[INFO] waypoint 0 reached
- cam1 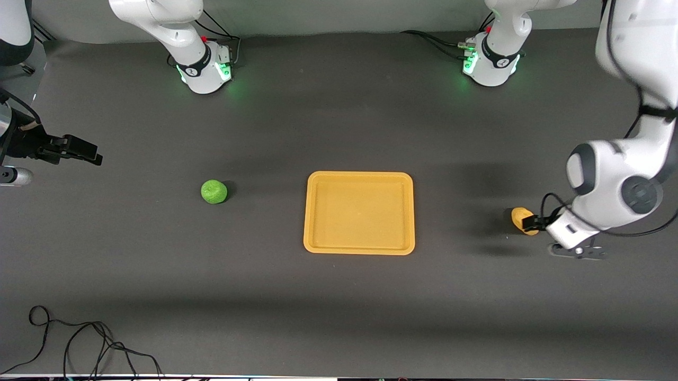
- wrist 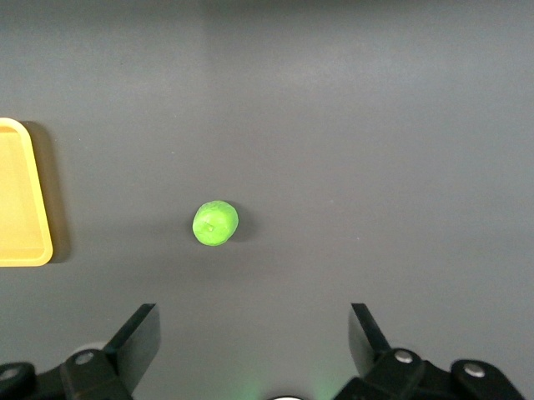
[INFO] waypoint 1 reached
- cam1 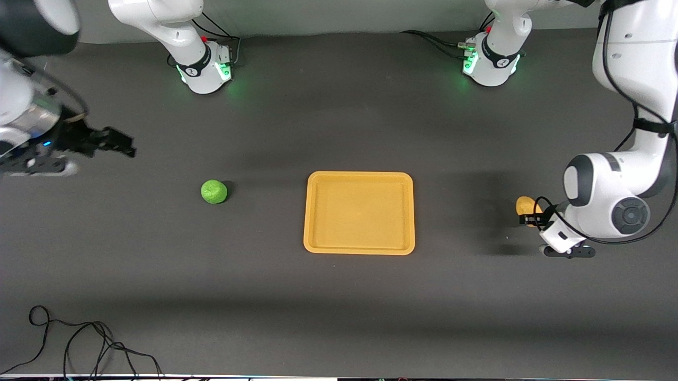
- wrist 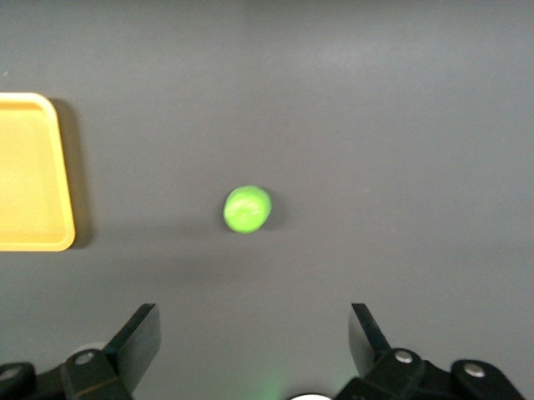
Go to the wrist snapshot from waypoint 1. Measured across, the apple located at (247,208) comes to 72 mm.
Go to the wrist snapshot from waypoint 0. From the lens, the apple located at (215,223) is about 526 mm away.
